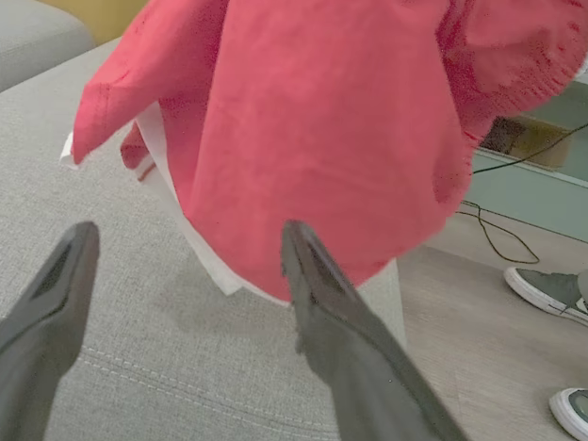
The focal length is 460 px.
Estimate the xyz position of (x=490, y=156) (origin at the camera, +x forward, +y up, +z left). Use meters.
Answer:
(1.419, 0.186, -0.548)

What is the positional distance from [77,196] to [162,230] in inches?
3.46

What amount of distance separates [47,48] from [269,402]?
0.759 m

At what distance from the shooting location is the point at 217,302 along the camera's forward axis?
0.360 metres

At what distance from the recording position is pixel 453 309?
41.74 inches

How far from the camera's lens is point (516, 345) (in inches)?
40.48

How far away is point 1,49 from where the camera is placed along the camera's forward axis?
658mm

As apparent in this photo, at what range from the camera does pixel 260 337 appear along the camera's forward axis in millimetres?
352

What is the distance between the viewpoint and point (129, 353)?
0.319 m

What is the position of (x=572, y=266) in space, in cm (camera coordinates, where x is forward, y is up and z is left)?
(138.9, -11.7, -73.3)

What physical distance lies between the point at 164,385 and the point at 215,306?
68mm

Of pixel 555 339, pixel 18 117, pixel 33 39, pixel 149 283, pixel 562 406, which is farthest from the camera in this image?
pixel 555 339

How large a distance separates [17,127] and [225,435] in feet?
1.260

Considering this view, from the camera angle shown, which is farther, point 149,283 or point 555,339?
point 555,339

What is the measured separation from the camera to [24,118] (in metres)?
0.478

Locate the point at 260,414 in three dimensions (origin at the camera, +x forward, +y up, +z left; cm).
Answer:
(32.7, -13.2, 2.4)

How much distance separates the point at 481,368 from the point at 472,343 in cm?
6.2

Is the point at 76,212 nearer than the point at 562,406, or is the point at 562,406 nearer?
the point at 76,212

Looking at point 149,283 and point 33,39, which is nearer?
point 149,283

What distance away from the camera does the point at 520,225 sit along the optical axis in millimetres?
1489

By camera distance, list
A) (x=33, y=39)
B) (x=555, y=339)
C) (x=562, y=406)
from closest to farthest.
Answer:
(x=33, y=39)
(x=562, y=406)
(x=555, y=339)

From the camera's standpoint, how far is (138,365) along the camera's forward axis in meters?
0.318

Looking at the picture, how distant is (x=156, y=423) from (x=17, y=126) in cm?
35.7
